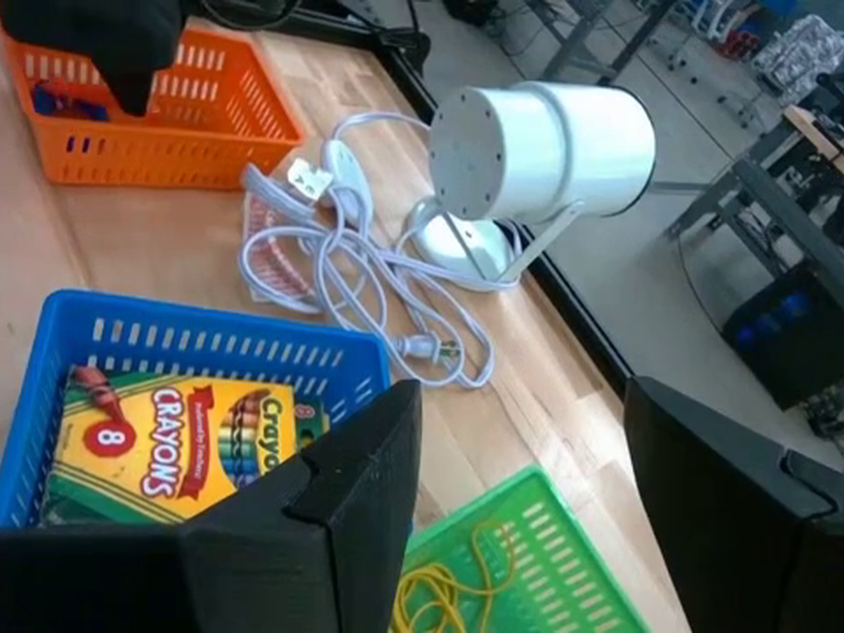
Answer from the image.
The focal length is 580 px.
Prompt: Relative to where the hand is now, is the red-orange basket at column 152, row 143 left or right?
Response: Left.

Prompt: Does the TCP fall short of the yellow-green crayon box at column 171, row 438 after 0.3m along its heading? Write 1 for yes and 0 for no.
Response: 0

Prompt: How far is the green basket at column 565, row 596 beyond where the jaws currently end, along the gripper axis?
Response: 14.8cm.

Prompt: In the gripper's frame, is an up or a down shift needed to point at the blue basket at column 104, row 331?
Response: Down.

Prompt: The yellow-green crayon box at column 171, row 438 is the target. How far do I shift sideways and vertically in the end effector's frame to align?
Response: Left: 14.6cm, down: 8.2cm.

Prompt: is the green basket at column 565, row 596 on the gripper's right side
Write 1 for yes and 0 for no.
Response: 1

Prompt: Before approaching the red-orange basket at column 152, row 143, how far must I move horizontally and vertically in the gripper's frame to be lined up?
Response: Left: 19.9cm, up: 3.3cm.

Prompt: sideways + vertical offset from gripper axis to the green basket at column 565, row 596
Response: Right: 3.4cm, down: 20.4cm.

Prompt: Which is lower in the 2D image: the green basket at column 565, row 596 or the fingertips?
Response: The green basket at column 565, row 596.

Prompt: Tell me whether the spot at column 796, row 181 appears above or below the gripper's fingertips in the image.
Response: Above.

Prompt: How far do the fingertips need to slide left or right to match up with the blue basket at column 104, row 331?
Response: Left: 17.8cm.

